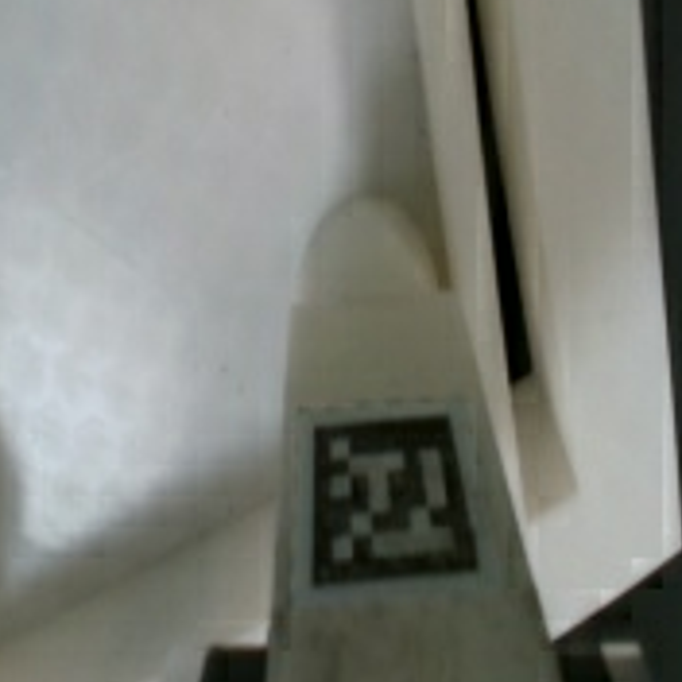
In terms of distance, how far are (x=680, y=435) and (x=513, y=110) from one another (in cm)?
7.7

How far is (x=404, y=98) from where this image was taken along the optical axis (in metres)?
0.125

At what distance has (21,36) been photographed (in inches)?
4.71

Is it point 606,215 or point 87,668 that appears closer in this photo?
point 606,215

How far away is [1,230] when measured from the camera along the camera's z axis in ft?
0.421

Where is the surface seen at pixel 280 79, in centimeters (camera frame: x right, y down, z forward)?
(-1.2, -2.9, 12.3)

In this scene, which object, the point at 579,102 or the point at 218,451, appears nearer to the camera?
the point at 579,102

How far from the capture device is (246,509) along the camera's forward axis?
0.142 metres

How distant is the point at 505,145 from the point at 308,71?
0.131ft

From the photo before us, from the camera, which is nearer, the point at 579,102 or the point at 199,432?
the point at 579,102

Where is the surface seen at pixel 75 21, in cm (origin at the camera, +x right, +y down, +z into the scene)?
(-5.0, -3.4, 11.9)

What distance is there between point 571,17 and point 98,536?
4.68 inches

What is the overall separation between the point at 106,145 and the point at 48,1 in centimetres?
1.7

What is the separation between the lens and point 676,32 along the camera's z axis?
128 millimetres

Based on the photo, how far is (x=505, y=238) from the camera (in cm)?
12.9

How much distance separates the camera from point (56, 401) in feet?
0.450

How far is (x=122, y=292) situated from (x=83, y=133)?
0.020m

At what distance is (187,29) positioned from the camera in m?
0.120

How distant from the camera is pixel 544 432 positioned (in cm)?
13.2

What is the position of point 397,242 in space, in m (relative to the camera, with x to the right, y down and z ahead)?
(0.010, -0.010, 0.112)
